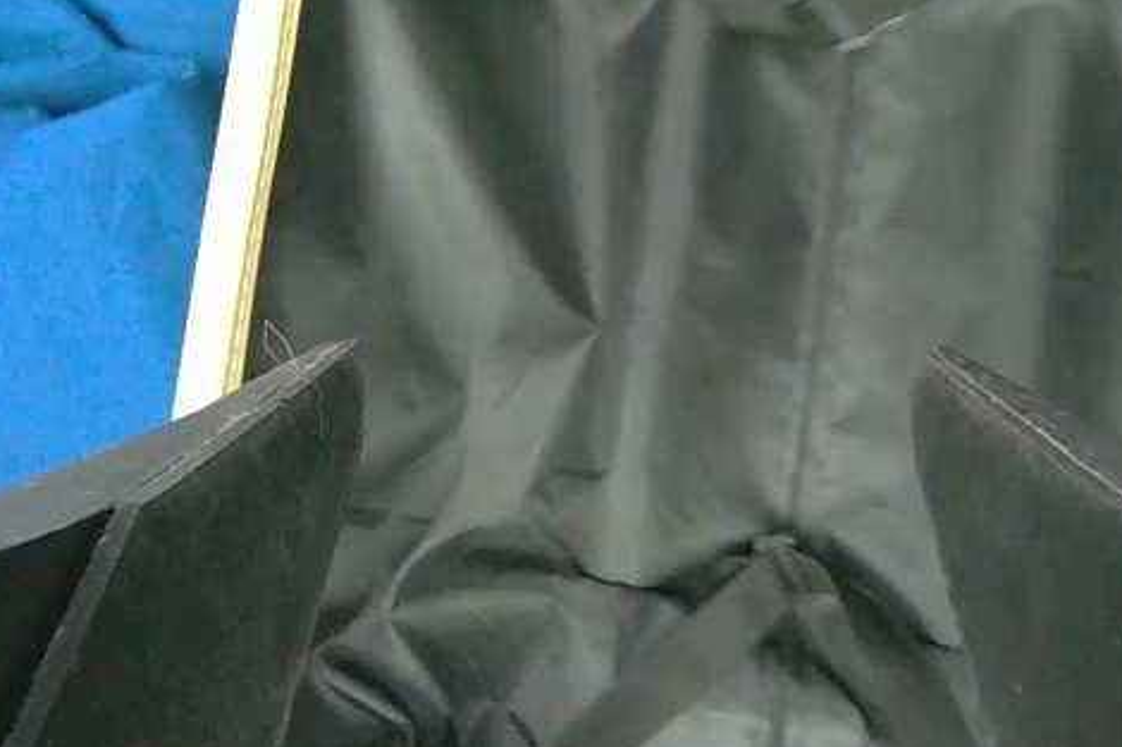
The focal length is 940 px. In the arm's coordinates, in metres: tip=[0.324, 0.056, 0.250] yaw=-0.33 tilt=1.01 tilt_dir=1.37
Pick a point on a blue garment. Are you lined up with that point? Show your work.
Blue garment: at (56, 77)
Where the gripper would land, going straight down: (756, 368)
Offset right in the picture ≈ -0.281 m
Offset up in the picture ≈ 0.118 m
Picture right, in the arm's axes = (cos(yaw), sin(yaw)) = (cos(-0.33), sin(-0.33)) = (0.946, -0.324)
Picture up, in the arm's axes = (-sin(yaw), cos(yaw)) = (0.324, 0.946)
Move = offset right × picture right + offset up × picture up = -0.281 × (0.946, -0.324) + 0.118 × (0.324, 0.946) = (-0.228, 0.203) m
New position = tip + move = (0.324, 0.056) + (-0.228, 0.203) = (0.096, 0.259) m
Length of the move = √((-0.228)² + 0.203²) = 0.305 m
Lined up (within 0.02 m)? 0.305 ≥ 0.02, so no
